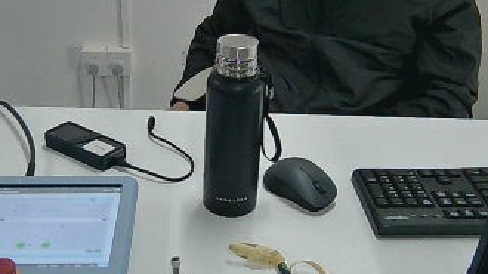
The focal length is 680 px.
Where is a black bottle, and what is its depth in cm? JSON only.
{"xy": [237, 83], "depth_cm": 79.1}
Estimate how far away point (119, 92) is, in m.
2.436
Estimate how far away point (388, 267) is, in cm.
78.9
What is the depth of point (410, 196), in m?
0.890
